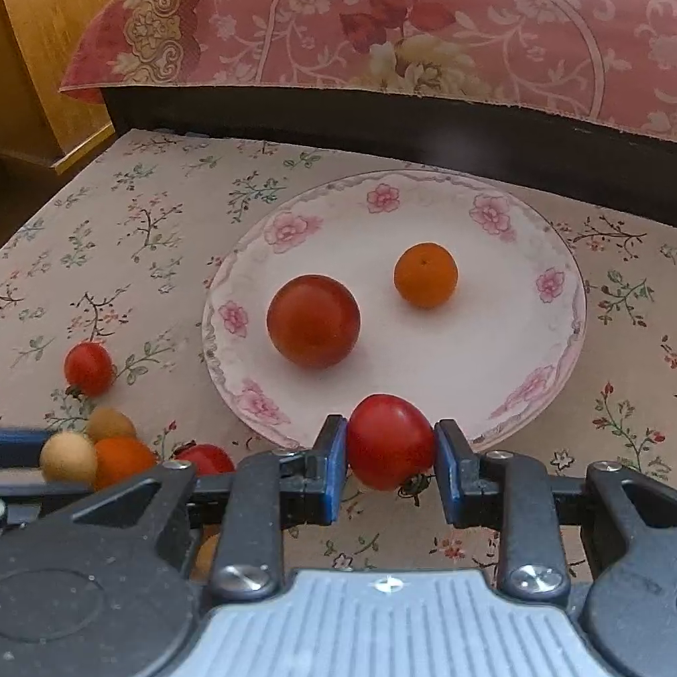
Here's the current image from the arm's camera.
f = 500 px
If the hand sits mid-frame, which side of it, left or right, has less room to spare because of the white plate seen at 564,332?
right

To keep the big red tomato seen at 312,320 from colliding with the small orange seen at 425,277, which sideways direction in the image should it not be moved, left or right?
right

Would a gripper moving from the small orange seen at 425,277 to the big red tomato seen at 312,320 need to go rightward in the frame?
no

